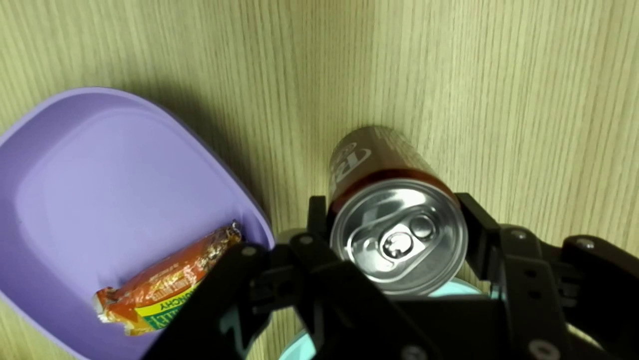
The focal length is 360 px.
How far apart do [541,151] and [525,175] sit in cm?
1.8

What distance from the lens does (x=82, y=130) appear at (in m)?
0.238

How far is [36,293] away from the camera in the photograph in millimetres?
262

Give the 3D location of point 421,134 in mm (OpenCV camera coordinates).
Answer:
(63, -27, 234)

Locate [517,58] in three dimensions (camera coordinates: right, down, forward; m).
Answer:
(0.116, -0.070, 0.218)

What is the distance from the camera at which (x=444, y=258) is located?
14.8 cm

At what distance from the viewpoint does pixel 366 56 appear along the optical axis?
0.723ft

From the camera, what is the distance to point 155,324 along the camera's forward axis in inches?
9.97

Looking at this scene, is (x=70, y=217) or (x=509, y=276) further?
(x=70, y=217)

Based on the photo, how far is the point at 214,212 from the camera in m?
0.253

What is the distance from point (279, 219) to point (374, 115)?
97 millimetres

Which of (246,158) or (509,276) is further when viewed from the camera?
(246,158)

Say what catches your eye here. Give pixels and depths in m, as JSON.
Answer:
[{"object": "purple plate", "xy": [115, 165], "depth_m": 0.246}, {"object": "upright red can", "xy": [399, 215], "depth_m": 0.146}]

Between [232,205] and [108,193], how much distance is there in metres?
0.087

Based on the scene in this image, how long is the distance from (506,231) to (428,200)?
0.031 metres

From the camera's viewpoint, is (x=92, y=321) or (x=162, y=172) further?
(x=92, y=321)

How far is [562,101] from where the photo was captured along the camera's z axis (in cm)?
22.5

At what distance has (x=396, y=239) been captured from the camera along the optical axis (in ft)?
0.485
